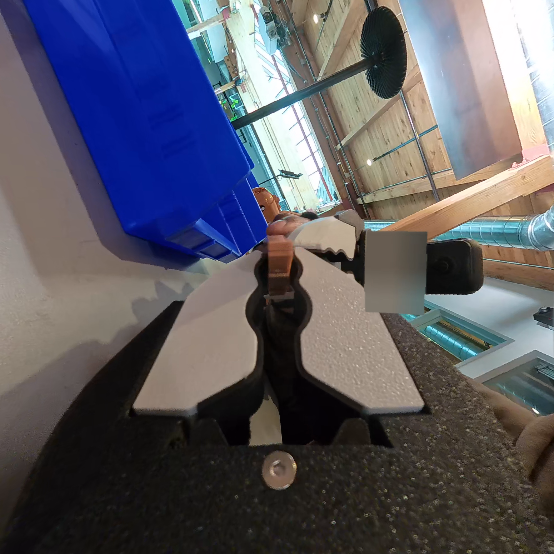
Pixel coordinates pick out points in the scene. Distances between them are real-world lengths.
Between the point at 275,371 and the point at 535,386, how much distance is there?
2642mm

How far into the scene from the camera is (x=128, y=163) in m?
0.208

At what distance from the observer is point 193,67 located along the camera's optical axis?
199mm

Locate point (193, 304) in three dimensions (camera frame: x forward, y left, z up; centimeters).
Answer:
(9.4, 2.7, -0.9)

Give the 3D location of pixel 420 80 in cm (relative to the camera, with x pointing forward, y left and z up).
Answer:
(342.4, -173.9, 237.9)

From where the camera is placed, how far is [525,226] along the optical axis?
2011 millimetres

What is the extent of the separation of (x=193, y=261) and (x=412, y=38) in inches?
93.22

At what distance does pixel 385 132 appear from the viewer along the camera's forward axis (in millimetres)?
4592

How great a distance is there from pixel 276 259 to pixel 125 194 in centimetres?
15.3

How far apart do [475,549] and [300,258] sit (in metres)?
0.091

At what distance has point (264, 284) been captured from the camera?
12.3 cm

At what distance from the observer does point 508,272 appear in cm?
320.7

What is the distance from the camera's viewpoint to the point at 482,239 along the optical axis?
2466mm

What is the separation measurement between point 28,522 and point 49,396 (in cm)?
6.6

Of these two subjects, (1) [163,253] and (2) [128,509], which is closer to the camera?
(2) [128,509]

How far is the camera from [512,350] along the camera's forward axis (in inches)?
87.81

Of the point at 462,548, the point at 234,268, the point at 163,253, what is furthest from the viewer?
the point at 163,253

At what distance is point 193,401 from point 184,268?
0.839ft

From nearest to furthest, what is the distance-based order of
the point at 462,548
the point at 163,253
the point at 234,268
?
the point at 462,548, the point at 234,268, the point at 163,253

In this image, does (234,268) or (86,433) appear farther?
(234,268)

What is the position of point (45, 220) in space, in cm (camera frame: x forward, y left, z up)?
(13.9, 11.1, 2.7)

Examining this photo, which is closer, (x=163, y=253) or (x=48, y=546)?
(x=48, y=546)

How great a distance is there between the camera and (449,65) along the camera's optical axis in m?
1.907
